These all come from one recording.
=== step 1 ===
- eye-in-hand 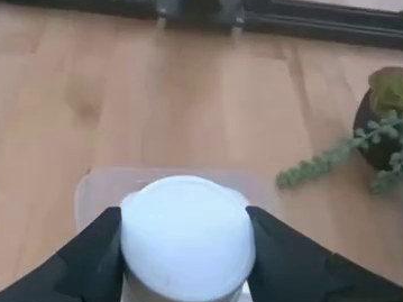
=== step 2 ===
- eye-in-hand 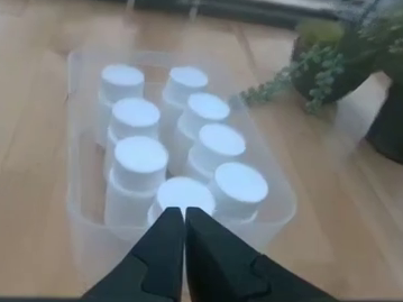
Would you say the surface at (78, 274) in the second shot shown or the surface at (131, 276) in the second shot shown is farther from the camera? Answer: the surface at (78, 274) in the second shot shown
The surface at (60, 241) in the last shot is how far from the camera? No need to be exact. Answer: 251 mm
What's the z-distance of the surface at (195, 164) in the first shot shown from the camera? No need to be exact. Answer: 374 mm
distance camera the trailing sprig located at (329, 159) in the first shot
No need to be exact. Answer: 398 mm
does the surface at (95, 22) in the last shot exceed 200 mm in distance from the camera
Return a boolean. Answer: true
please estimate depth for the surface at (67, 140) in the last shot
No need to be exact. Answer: 333 mm
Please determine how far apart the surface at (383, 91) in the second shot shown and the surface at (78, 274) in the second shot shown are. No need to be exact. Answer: 522 mm
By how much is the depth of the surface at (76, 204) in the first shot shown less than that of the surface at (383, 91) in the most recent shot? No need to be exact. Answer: 272 mm
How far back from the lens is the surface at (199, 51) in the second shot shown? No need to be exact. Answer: 546 mm
